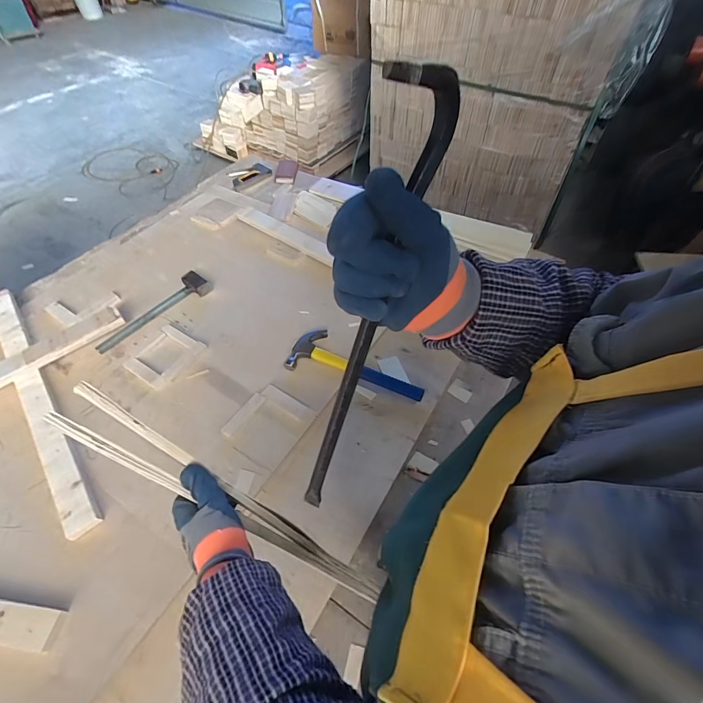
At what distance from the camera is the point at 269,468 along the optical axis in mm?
734

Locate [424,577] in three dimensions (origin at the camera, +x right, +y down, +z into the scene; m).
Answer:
(0.042, 0.131, 0.211)

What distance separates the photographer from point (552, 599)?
16.2 cm

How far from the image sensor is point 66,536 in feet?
2.094

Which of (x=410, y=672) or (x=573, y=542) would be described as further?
(x=410, y=672)

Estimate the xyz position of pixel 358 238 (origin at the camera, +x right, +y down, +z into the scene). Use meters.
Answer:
(0.004, -0.069, 0.223)

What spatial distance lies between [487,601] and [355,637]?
567 millimetres

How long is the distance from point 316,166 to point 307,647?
2.644 meters

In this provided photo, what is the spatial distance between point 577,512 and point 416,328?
17.1 cm

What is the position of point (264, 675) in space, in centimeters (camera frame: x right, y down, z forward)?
(-6.1, 22.8, 25.6)

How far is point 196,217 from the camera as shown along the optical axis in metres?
1.229

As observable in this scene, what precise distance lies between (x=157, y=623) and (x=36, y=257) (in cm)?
232.7

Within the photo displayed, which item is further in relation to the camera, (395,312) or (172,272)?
(172,272)

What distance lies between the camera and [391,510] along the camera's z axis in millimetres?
723

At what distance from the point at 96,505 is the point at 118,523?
0.056 metres

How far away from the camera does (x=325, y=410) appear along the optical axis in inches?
31.27

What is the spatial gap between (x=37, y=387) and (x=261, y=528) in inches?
26.88

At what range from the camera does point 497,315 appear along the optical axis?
11.83 inches

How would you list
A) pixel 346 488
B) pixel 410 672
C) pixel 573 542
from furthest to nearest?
1. pixel 346 488
2. pixel 410 672
3. pixel 573 542

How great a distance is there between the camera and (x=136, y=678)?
0.556m

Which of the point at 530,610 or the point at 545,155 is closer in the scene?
the point at 530,610

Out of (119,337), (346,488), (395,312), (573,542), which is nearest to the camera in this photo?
(573,542)

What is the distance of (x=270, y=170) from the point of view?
4.782 feet
